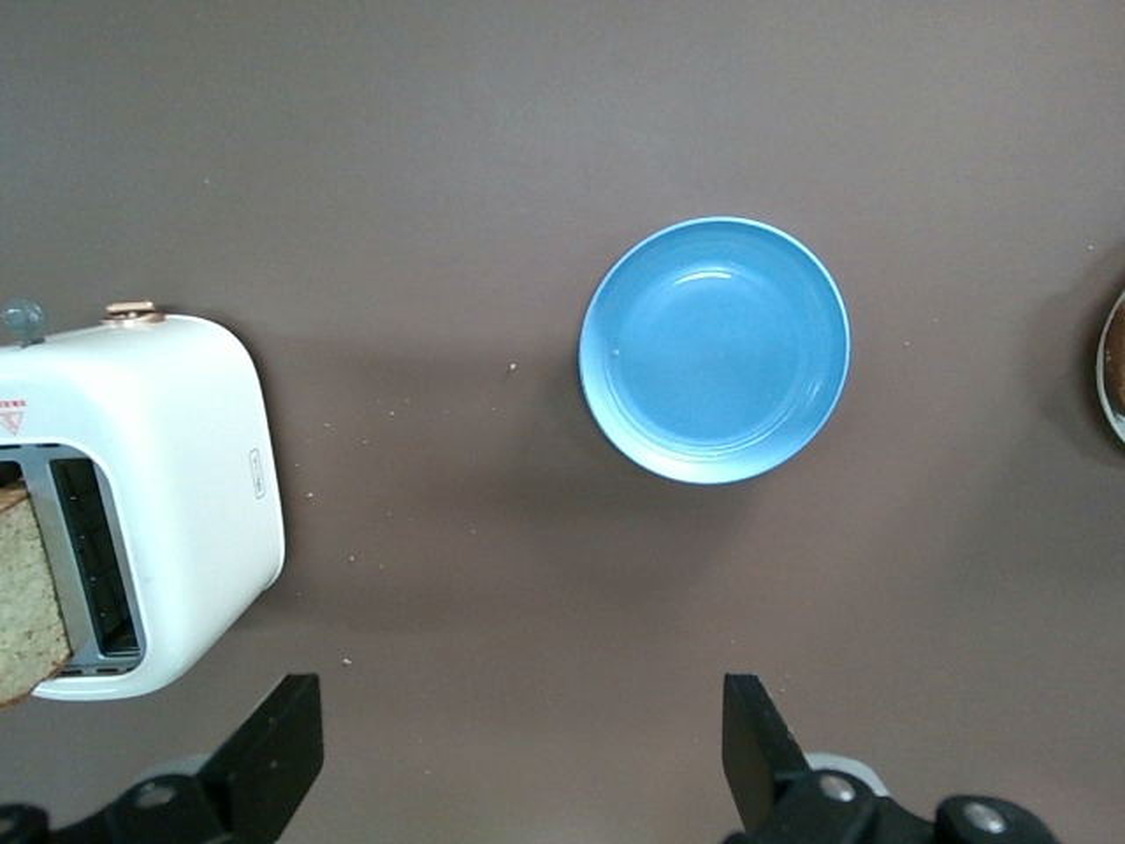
Question: In a top-bottom mirrored copy of this photo, which side shows the toaster at (134,435), left or right?
Answer: Left.

Question: Would turning the camera left swing it away from or toward the toaster at (134,435)?
Answer: Toward.

